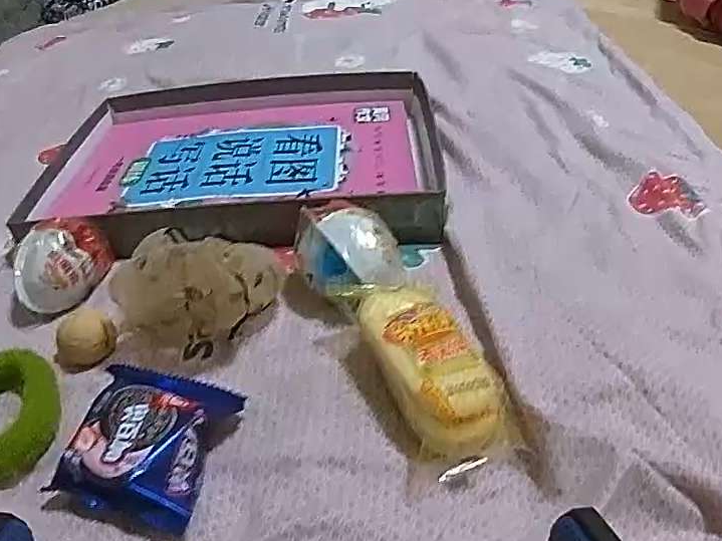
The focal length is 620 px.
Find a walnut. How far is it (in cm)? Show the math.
Position in the image: (85, 337)
Opposite edges: (86, 307), (86, 369)
Span in pixels = 369 - 307 = 62 px
Actual span ~ 3.3 cm
Distance from the camera = focal length * actual span / span in pixels = 620 * 3.3 / 62 = 33.0 cm
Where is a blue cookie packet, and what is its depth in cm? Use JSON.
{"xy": [141, 444], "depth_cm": 23.9}
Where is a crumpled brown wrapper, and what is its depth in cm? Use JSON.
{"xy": [196, 283], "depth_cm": 28.6}
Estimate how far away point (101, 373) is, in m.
0.311
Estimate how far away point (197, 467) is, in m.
0.246
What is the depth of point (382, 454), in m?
0.249
